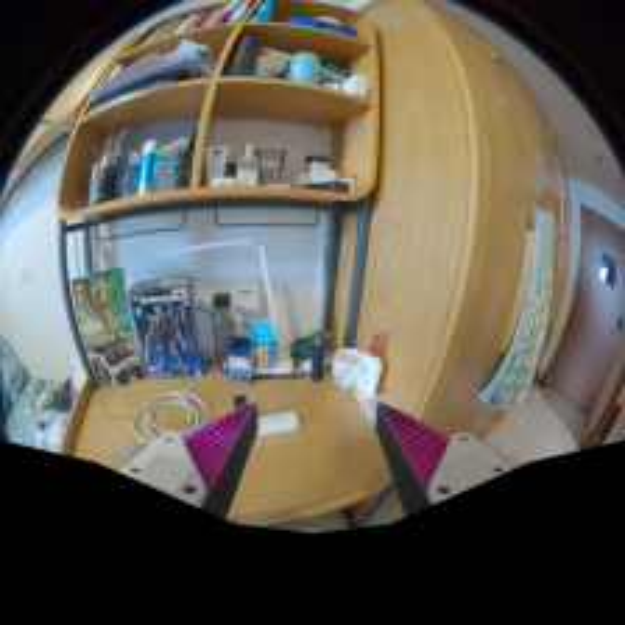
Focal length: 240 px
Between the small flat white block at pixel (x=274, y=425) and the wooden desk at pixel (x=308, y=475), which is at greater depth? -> The small flat white block
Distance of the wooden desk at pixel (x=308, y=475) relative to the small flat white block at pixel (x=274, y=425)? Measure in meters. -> 0.150 meters
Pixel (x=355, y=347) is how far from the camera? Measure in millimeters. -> 794 millimeters
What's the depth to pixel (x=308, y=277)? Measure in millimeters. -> 896 millimeters
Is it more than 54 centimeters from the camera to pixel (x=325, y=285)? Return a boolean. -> True
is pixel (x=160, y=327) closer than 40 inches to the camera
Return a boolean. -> True
